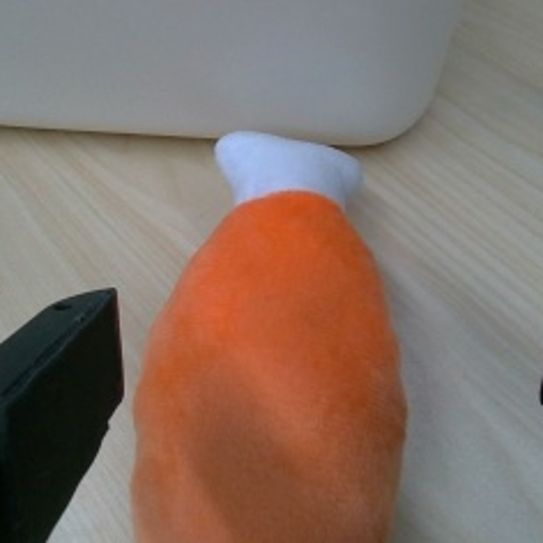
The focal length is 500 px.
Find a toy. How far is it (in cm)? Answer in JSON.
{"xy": [279, 346], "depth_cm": 12.0}
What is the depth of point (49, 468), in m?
0.067
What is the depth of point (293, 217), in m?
0.145
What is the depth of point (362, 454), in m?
0.115
